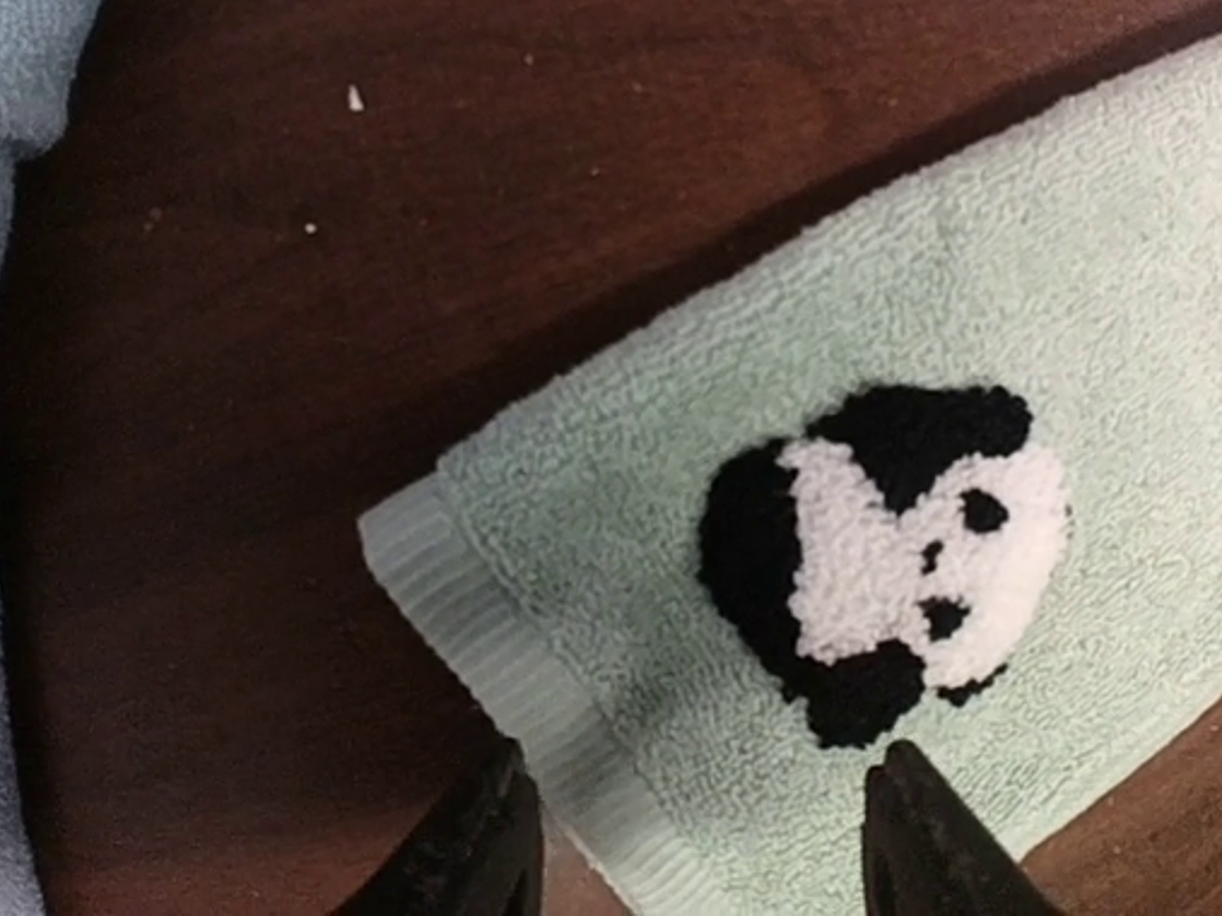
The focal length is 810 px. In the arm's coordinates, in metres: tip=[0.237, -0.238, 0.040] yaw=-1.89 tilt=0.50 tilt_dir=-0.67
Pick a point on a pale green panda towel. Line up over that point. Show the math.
Pale green panda towel: at (1136, 336)
Going straight down, the gripper lands at: (674, 715)
Gap right in the picture ≈ 0.086 m
Gap up in the picture ≈ 0.060 m
Picture right, in the arm's axes = (cos(yaw), sin(yaw)) = (cos(-1.89), sin(-1.89)) = (-0.314, -0.949)
Picture up, in the arm's axes = (-sin(yaw), cos(yaw)) = (0.949, -0.314)
Move = gap right · picture right + gap up · picture up = 0.086 · (-0.314, -0.949) + 0.060 · (0.949, -0.314) = (0.030, -0.100) m
New position = tip + move = (0.237, -0.238) + (0.030, -0.100) = (0.267, -0.338) m
Distance to move = √(0.030² + (-0.100)²) = 0.104 m
Lined up before the move (within 0.02 m)? 0.104 ≥ 0.02, so no
